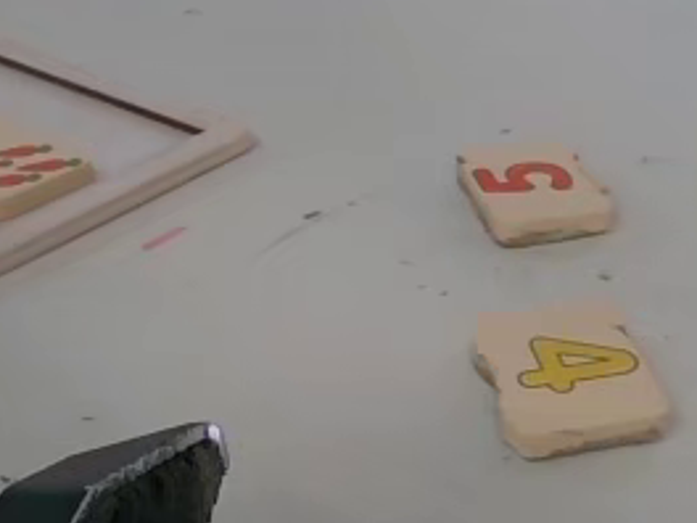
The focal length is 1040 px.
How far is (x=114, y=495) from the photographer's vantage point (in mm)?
78

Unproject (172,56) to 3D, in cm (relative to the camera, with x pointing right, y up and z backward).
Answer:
(-4.9, 5.7, -31.1)

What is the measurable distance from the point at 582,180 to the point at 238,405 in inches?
3.79

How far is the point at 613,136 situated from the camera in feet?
0.835

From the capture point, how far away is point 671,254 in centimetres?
20.9

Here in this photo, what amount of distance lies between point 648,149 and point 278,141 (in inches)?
3.53

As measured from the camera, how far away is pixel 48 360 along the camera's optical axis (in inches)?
7.52

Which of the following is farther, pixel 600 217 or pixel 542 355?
pixel 600 217

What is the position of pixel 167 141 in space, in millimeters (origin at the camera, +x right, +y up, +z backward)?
(-43, 28, -263)

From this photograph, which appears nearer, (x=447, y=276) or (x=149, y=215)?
(x=447, y=276)

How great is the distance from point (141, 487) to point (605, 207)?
0.154 meters

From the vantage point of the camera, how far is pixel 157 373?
186mm

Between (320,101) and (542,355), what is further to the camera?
(320,101)

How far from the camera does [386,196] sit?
0.236 metres

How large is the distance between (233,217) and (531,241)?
6.5cm

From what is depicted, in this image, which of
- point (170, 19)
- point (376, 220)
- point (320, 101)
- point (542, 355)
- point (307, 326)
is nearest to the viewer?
point (542, 355)

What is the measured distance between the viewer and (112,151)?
0.259 meters

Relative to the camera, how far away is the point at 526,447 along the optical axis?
0.159 meters

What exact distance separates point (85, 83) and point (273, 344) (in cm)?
12.9

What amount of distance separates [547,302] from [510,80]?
0.106m

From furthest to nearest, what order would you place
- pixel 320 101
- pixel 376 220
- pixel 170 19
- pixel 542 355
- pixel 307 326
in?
pixel 170 19, pixel 320 101, pixel 376 220, pixel 307 326, pixel 542 355

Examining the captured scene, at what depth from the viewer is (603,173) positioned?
0.239 meters

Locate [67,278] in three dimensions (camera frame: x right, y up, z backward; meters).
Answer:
(-0.055, -0.004, -0.214)
